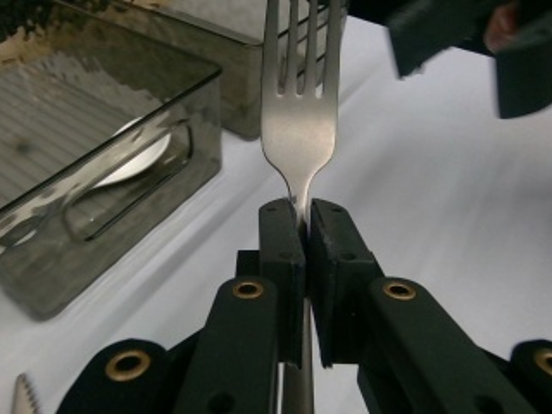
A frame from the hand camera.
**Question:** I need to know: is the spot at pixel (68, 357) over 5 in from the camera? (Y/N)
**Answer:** Y.

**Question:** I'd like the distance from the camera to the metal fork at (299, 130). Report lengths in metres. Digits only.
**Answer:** 0.120

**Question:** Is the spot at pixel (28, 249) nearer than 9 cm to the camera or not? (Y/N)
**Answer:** N.

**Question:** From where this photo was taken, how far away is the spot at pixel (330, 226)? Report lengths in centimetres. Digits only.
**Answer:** 9.1

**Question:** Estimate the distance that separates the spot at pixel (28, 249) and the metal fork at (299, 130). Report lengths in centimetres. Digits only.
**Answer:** 12.5

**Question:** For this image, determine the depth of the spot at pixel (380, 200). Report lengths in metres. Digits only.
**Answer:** 0.260

